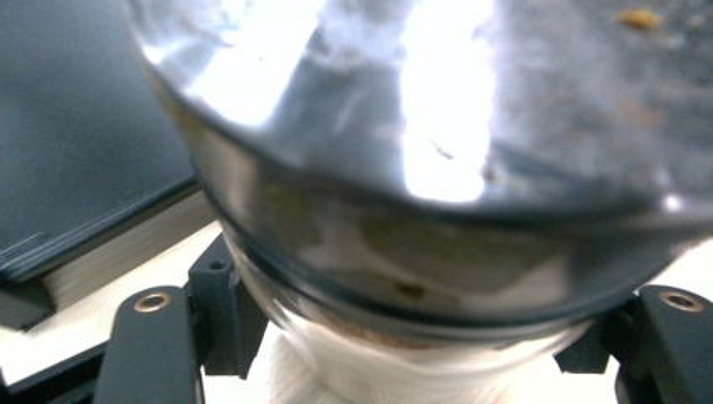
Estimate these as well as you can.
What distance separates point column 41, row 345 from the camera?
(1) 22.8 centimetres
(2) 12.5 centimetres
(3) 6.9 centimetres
(2)

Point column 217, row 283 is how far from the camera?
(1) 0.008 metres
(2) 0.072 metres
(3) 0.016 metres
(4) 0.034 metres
(2)

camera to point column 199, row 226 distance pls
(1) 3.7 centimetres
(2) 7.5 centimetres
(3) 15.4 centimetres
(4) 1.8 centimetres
(3)

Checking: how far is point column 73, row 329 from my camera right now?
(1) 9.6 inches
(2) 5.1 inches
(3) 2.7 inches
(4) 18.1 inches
(2)

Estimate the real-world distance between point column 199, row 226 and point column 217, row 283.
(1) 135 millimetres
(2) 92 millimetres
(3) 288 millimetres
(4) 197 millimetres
(2)

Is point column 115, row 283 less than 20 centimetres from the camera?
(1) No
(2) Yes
(2)

